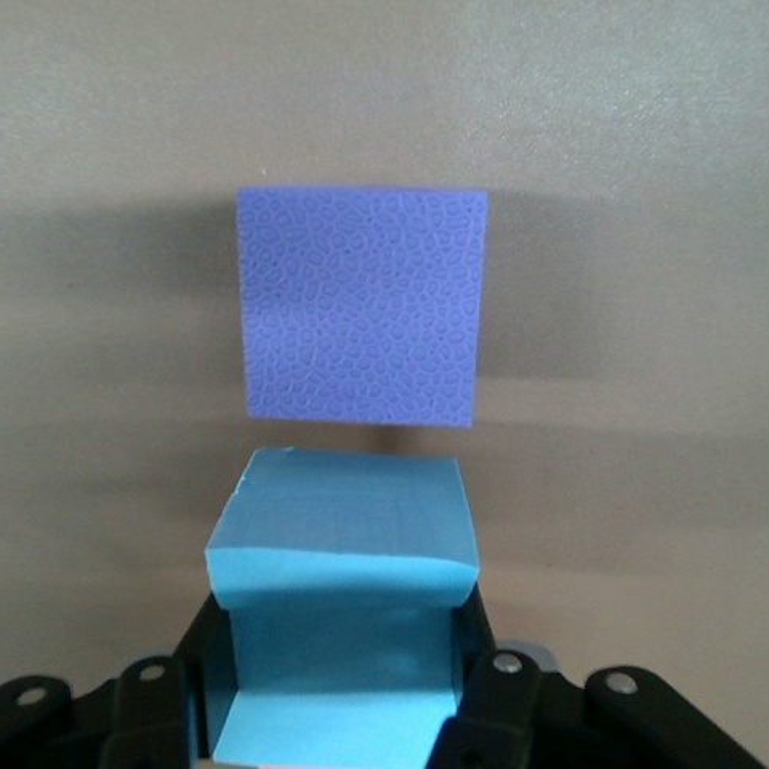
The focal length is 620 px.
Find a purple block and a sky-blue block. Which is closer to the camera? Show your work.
Purple block: pixel (359, 276), depth ≈ 15.6 cm
Sky-blue block: pixel (342, 556), depth ≈ 13.3 cm
Compare the depths: 13.3 < 15.6
Closer: sky-blue block
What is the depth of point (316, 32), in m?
0.192
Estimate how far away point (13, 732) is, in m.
0.097
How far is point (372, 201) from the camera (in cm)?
14.9
